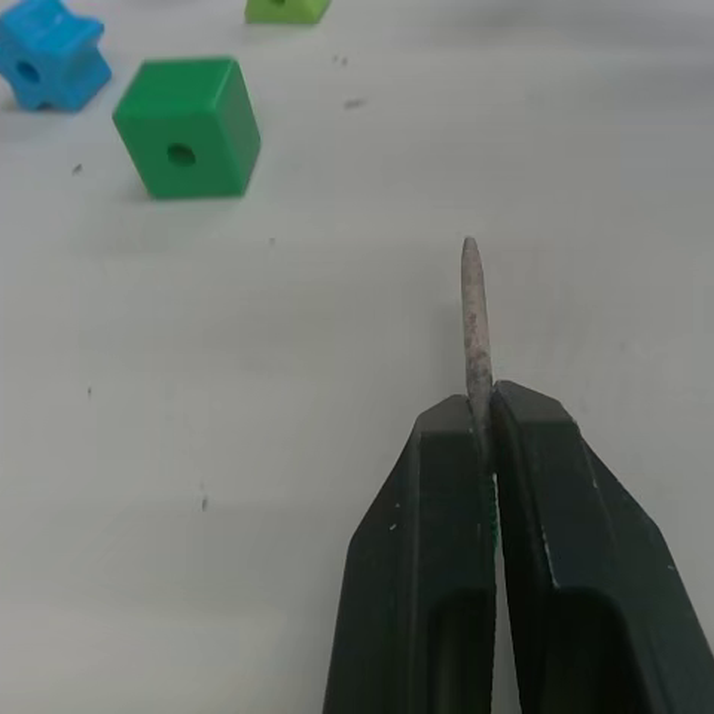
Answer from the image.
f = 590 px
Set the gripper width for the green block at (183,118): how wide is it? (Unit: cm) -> 4.0 cm.
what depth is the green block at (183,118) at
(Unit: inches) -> 6.1 in.
